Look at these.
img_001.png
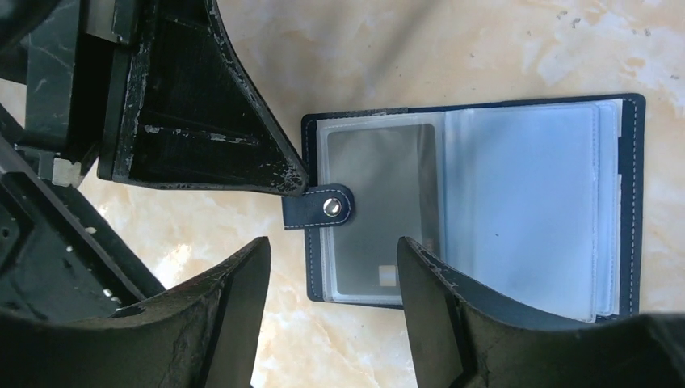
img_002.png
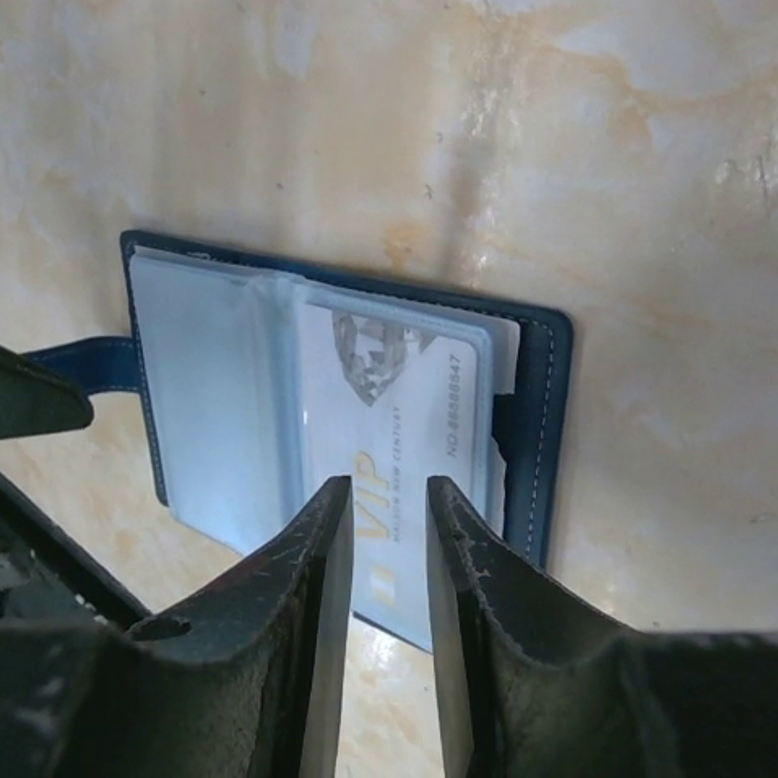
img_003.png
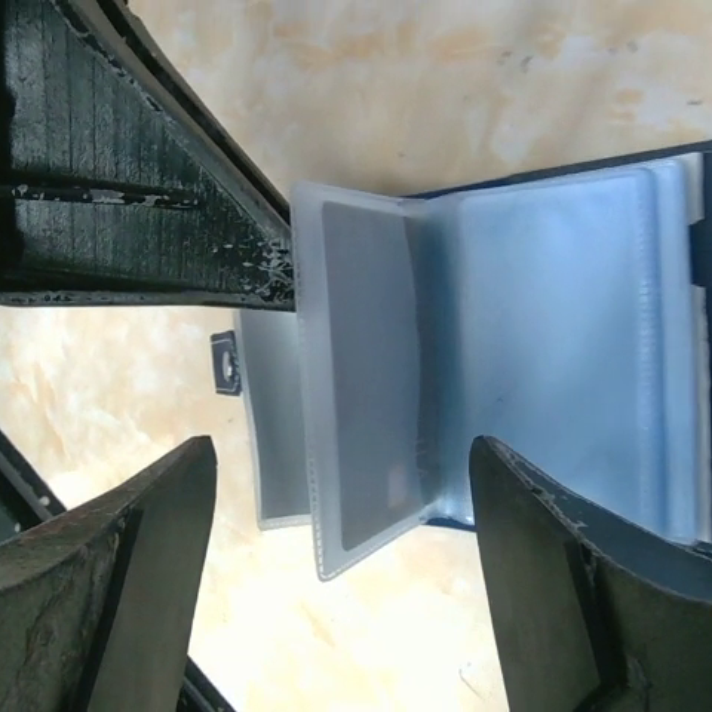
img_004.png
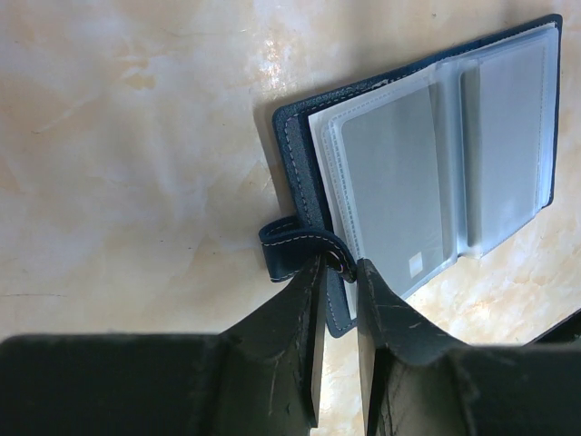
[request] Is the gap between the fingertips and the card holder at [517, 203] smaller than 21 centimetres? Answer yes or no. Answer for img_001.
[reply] yes
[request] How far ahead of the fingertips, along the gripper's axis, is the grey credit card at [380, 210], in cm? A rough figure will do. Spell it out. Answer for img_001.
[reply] three centimetres
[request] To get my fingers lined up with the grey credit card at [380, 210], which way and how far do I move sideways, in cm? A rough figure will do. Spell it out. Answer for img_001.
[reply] right by two centimetres
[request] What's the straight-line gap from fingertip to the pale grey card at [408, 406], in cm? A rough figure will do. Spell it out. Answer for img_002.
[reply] three centimetres
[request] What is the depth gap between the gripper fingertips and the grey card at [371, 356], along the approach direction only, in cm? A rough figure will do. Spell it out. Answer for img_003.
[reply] three centimetres
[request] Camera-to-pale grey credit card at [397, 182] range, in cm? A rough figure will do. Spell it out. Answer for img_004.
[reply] sixteen centimetres
